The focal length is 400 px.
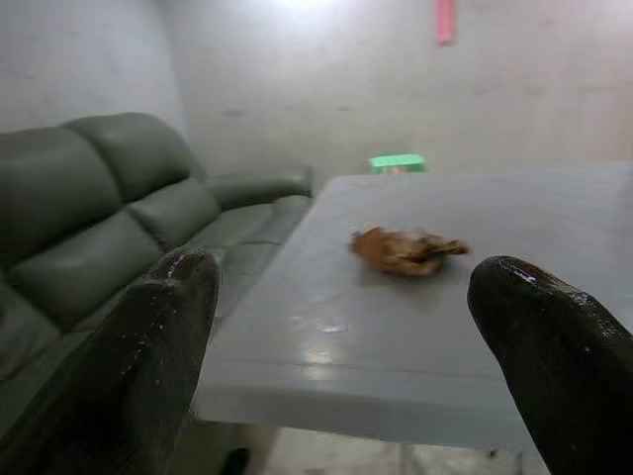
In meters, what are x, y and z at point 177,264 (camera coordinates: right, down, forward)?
(-0.030, 0.006, 0.086)

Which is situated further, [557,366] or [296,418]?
[296,418]

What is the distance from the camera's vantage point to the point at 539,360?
0.076 m

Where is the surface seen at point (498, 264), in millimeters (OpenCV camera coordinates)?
(43, 7, 96)

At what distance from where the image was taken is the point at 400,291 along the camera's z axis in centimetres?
48.4

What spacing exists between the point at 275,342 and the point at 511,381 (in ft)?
1.112

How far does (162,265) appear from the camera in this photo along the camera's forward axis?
0.087 meters

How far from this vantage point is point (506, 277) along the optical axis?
0.295 ft

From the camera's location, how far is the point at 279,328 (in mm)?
431

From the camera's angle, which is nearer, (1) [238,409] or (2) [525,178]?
(1) [238,409]

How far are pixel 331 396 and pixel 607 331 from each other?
29.3cm

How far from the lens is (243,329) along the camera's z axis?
17.06 inches

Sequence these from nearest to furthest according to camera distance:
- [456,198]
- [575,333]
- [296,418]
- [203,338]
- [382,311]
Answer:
[575,333] → [203,338] → [296,418] → [382,311] → [456,198]

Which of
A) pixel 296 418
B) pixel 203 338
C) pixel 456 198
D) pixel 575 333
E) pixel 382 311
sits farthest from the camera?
pixel 456 198

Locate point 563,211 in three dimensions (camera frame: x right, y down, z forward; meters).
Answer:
(0.475, -0.051, 0.774)

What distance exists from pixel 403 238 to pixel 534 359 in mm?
497

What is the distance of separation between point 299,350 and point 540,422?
1.081ft

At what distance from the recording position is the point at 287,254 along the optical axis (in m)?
0.620

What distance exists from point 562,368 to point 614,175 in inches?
42.43

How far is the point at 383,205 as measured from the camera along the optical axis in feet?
2.763

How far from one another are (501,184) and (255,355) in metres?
0.754

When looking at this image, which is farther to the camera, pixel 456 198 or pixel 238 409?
pixel 456 198

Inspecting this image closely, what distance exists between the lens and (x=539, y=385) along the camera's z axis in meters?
0.076
